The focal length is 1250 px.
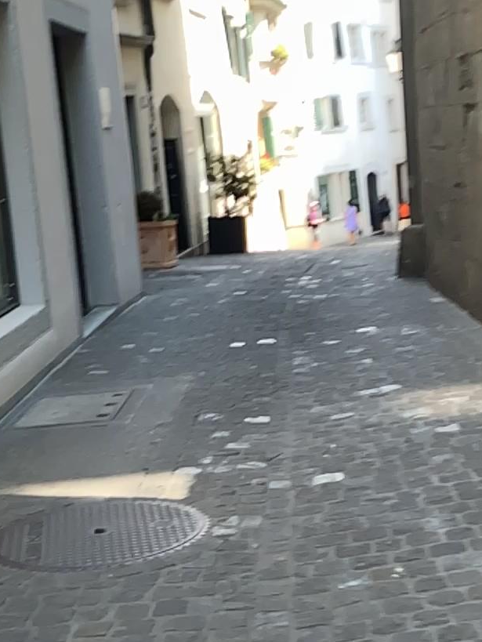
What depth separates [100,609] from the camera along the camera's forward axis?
3.53 m

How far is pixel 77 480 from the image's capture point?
484 centimetres

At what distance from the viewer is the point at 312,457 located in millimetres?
4912

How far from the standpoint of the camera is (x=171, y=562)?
3864 millimetres

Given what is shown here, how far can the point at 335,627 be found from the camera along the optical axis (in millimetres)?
3235
